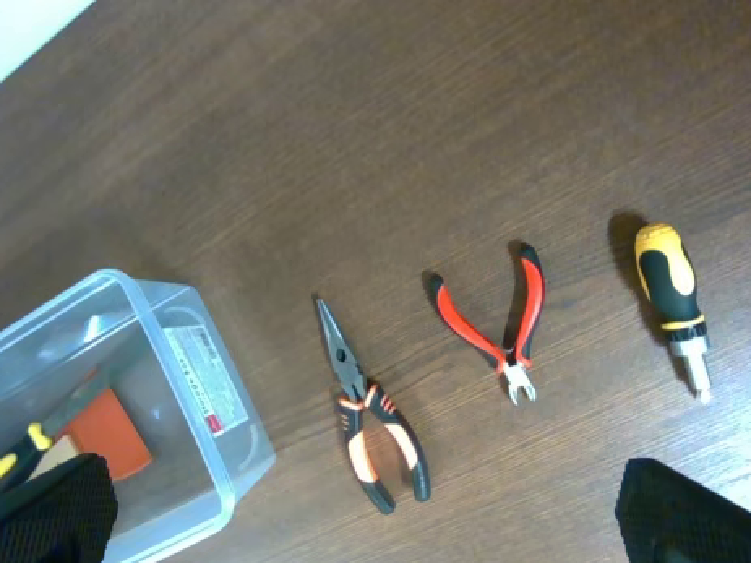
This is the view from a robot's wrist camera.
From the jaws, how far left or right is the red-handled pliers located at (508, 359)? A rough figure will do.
Right: 10 centimetres.
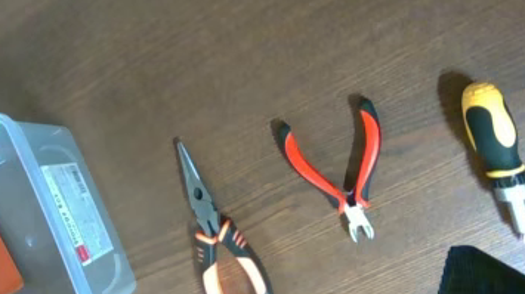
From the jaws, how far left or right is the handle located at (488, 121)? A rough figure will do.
Right: 19 centimetres.
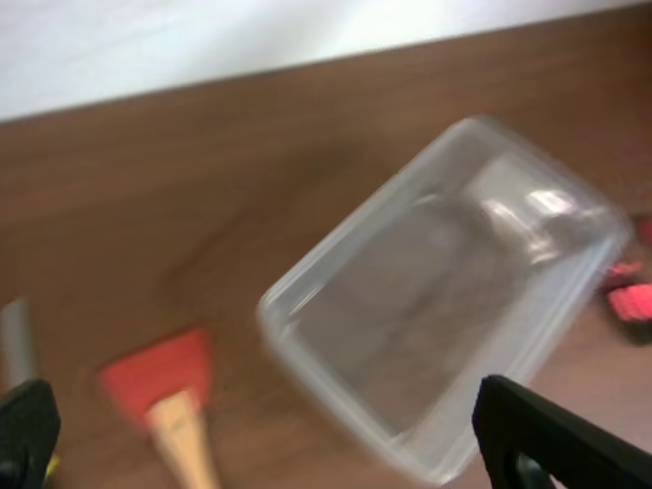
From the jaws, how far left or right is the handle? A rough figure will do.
Left: 8 centimetres.
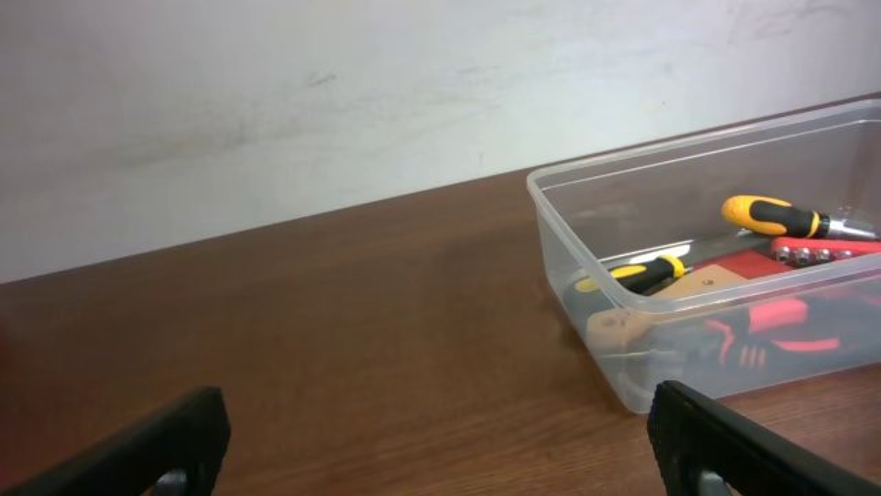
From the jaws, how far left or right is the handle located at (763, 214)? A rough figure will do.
Right: 27 centimetres.
